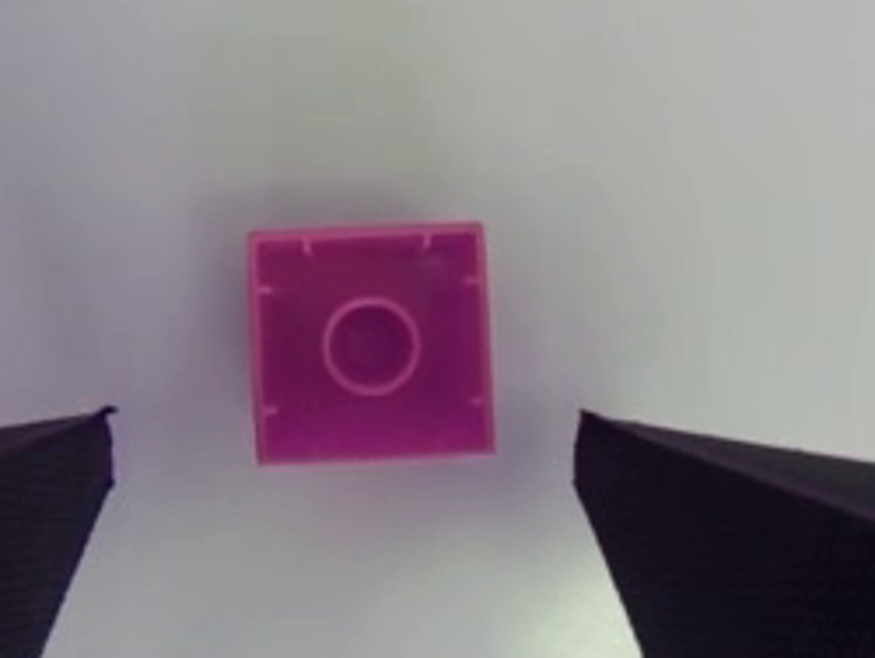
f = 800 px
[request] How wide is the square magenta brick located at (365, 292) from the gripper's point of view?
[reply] Just about 0.032 meters.
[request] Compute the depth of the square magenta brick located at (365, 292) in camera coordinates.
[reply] Around 0.109 meters.
